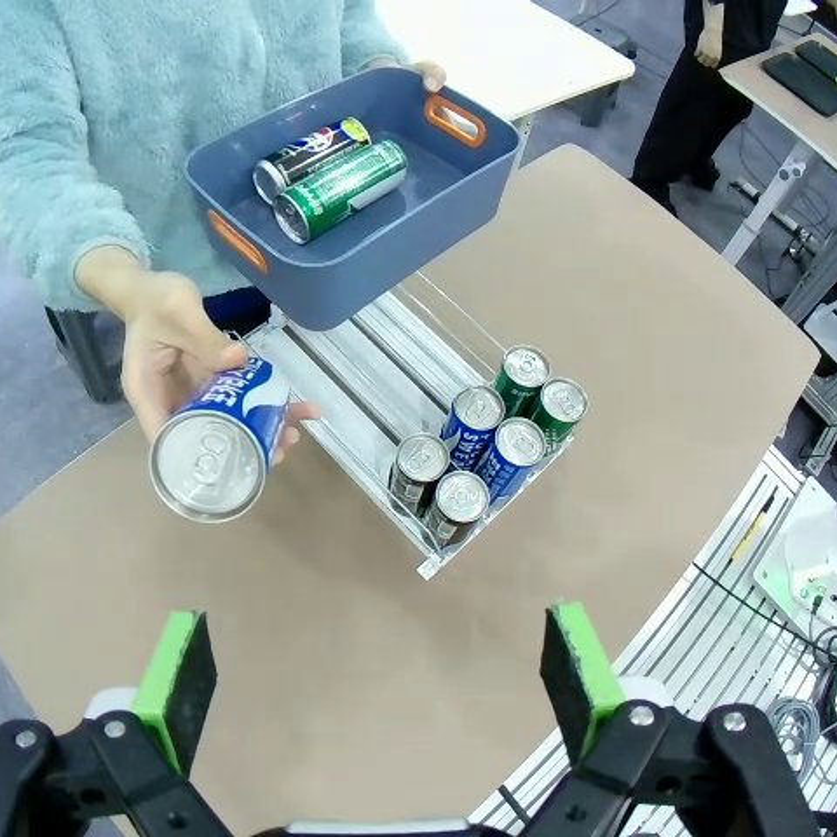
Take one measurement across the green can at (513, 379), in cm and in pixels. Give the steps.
Real size ≈ 4.5 cm
Endpoints: (498, 374), (539, 388)
Size in the image = √((539 - 498)² + (388 - 374)²) = 43 px
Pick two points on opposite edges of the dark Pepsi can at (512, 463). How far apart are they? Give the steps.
Real size ≈ 4.7 cm
Endpoints: (490, 446), (528, 475)
Size in the image = √((528 - 490)² + (475 - 446)²) = 48 px
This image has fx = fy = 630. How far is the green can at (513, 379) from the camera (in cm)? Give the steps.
Depth = focal length × real size / size in the image = 630 × 4.5 / 43 = 65.9 cm
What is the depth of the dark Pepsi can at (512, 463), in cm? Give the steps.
Depth = focal length × real size / size in the image = 630 × 4.7 / 48 = 61.7 cm
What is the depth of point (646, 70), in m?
2.880
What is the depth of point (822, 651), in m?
0.760
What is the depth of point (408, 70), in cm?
58.5
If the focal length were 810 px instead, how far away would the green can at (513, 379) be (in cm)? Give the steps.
Depth = focal length × real size / size in the image = 810 × 4.5 / 43 = 84.8 cm
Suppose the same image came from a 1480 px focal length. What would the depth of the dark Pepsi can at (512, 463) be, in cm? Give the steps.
Depth = focal length × real size / size in the image = 1480 × 4.7 / 48 = 144.9 cm
